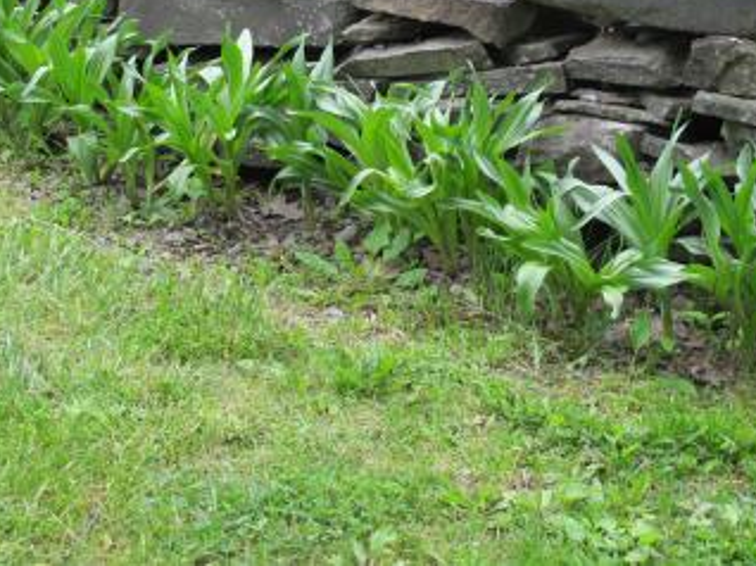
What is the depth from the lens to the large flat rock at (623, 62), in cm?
512.1
